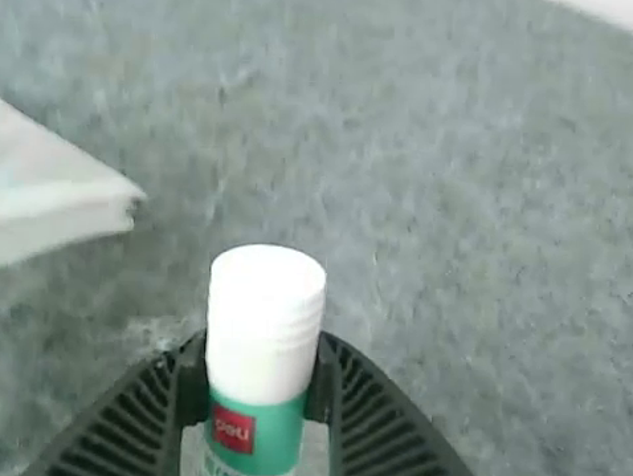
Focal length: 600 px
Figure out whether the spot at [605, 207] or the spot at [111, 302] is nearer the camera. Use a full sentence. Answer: Comparing the spot at [111, 302] with the spot at [605, 207], the nearer to the camera is the spot at [111, 302].
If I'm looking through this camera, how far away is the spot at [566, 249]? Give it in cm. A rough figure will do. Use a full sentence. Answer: Along the camera's viewing axis, the spot at [566, 249] is 32 cm out.
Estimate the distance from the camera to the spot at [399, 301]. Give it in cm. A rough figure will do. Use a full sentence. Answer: Looking through the camera, the spot at [399, 301] is about 30 cm away.
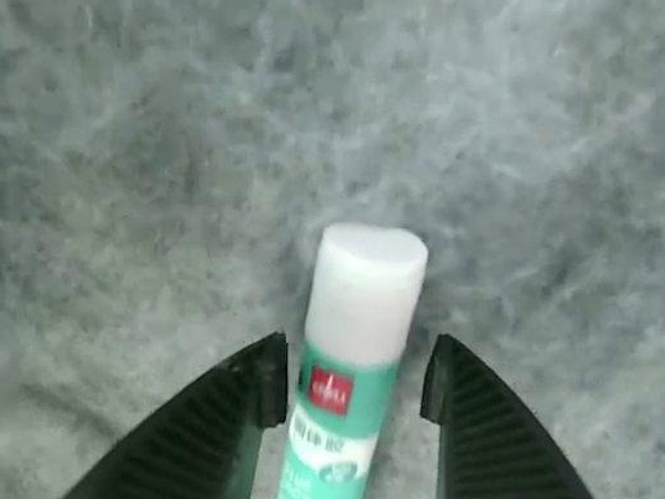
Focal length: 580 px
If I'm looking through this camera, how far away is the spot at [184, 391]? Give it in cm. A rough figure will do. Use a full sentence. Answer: Along the camera's viewing axis, the spot at [184, 391] is 11 cm out.
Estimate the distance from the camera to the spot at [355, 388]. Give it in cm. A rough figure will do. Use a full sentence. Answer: Looking through the camera, the spot at [355, 388] is about 12 cm away.
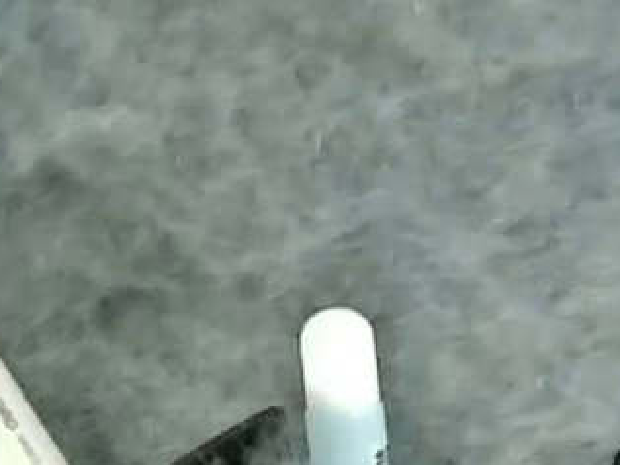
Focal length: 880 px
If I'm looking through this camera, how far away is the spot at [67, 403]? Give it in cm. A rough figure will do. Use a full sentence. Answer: Along the camera's viewing axis, the spot at [67, 403] is 14 cm out.
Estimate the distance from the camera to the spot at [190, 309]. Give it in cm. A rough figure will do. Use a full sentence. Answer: Looking through the camera, the spot at [190, 309] is about 14 cm away.
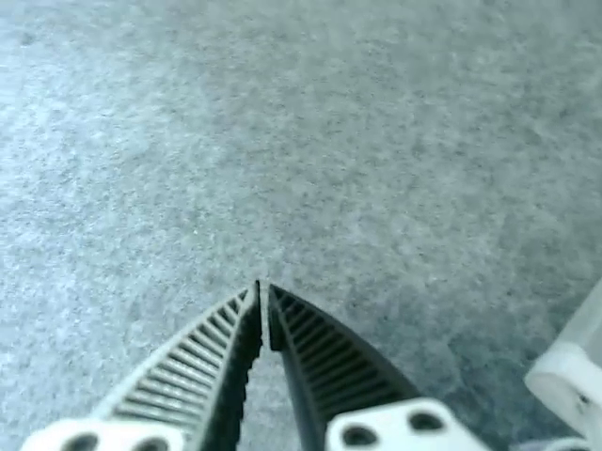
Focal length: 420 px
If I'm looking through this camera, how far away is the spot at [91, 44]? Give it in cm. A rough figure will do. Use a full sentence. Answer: Along the camera's viewing axis, the spot at [91, 44] is 27 cm out.
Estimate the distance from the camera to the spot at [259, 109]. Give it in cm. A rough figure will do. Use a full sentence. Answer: Looking through the camera, the spot at [259, 109] is about 23 cm away.
